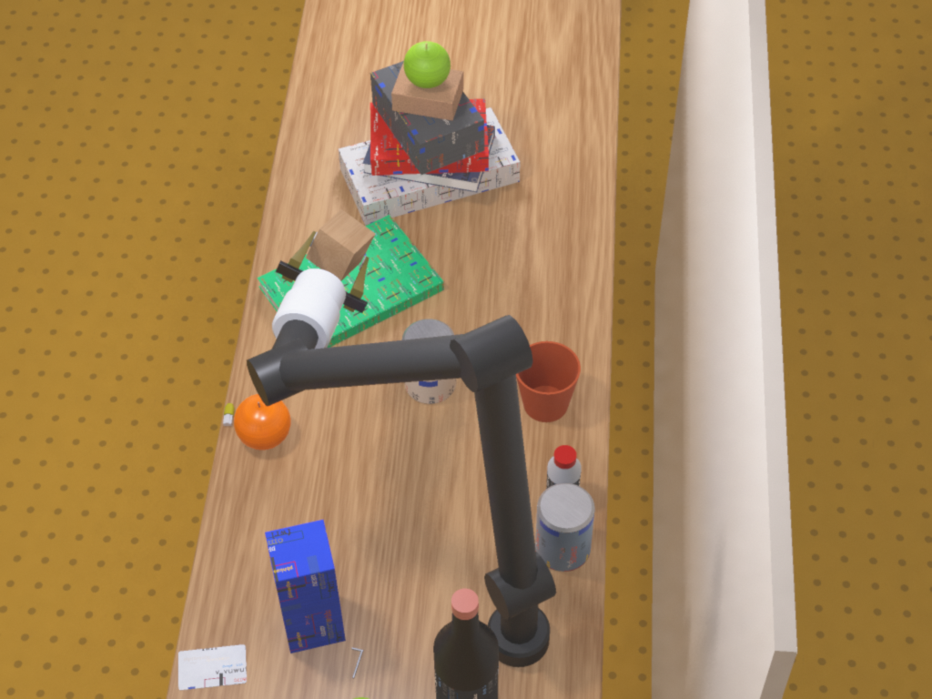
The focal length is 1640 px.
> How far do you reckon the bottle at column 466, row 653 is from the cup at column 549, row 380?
Measured point to point, the bottle at column 466, row 653 and the cup at column 549, row 380 are 0.58 metres apart.
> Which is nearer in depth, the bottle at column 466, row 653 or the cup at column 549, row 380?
Measured from the camera, the closer of the bottle at column 466, row 653 and the cup at column 549, row 380 is the bottle.
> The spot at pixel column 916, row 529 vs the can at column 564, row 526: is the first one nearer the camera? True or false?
False
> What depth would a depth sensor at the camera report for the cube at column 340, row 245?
The depth at the cube at column 340, row 245 is 2.08 metres.
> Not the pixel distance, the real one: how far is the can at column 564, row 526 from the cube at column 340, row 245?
The 3D distance between the can at column 564, row 526 and the cube at column 340, row 245 comes to 0.46 metres.
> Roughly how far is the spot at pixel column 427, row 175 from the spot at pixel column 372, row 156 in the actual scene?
The distance of the spot at pixel column 427, row 175 from the spot at pixel column 372, row 156 is about 0.09 metres.
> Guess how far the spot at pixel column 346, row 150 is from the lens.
From the lens, the spot at pixel column 346, row 150 is about 2.57 metres away.
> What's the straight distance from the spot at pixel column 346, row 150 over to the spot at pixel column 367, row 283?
A straight line from the spot at pixel column 346, row 150 to the spot at pixel column 367, row 283 would be 0.25 metres long.
